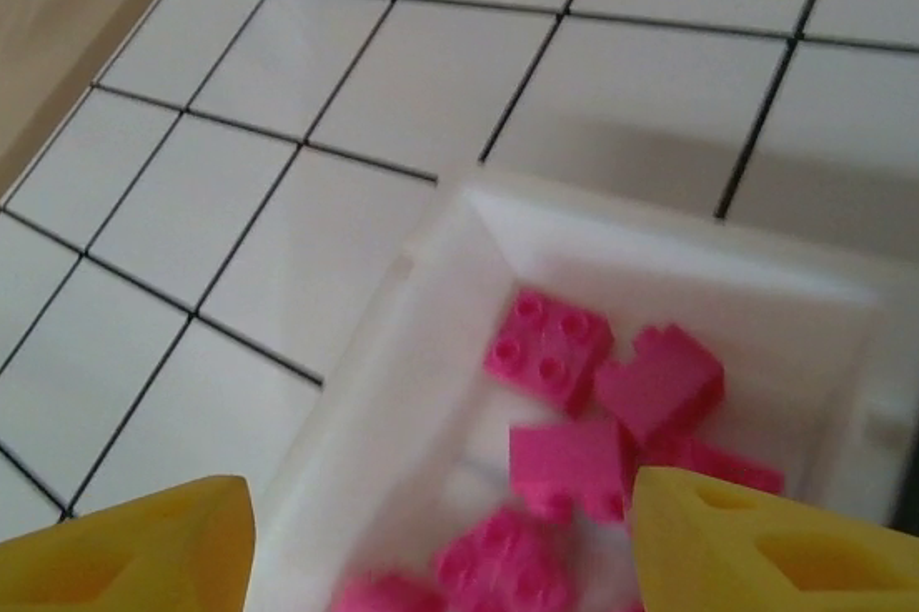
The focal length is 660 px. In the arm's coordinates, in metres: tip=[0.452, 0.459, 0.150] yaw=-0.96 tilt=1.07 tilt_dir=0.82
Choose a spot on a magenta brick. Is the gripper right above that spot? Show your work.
Magenta brick: pixel (503, 577)
Going straight down, the gripper lands at: (595, 595)
Error right in the picture ≈ -0.022 m
Error up in the picture ≈ 0.004 m
Picture right, in the arm's axes = (cos(yaw), sin(yaw)) = (cos(-0.96), sin(-0.96)) = (0.574, -0.819)
Picture up, in the arm's axes = (-sin(yaw), cos(yaw)) = (0.819, 0.574)
Move = error right × picture right + error up × picture up = -0.022 × (0.574, -0.819) + 0.004 × (0.819, 0.574) = (-0.009, 0.020) m
Goal = tip + move = (0.452, 0.459) + (-0.009, 0.020) = (0.443, 0.479) m
Length of the move = √((-0.009)² + 0.020²) = 0.022 m
Lined up (within 0.02 m)? 0.022 ≥ 0.02, so no
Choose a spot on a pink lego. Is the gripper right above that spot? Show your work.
Pink lego: pixel (548, 345)
Going straight down, the gripper lands at: (595, 595)
Error right in the picture ≈ 0.000 m
Error up in the picture ≈ 0.071 m
Picture right, in the arm's axes = (cos(yaw), sin(yaw)) = (cos(-0.96), sin(-0.96)) = (0.574, -0.819)
Picture up, in the arm's axes = (-sin(yaw), cos(yaw)) = (0.819, 0.574)
Move = error right × picture right + error up × picture up = 0.000 × (0.574, -0.819) + 0.071 × (0.819, 0.574) = (0.058, 0.041) m
Goal = tip + move = (0.452, 0.459) + (0.058, 0.041) = (0.510, 0.500) m
Length of the move = √(0.058² + 0.041²) = 0.071 m
Lined up (within 0.02 m)? 0.071 ≥ 0.02, so no
